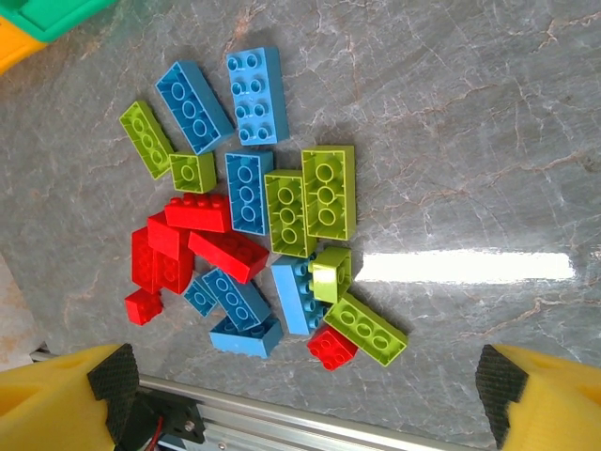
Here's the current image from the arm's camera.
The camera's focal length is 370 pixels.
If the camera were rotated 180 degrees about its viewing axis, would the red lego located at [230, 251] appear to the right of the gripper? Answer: yes
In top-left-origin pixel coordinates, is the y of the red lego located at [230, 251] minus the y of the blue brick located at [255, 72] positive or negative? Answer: positive
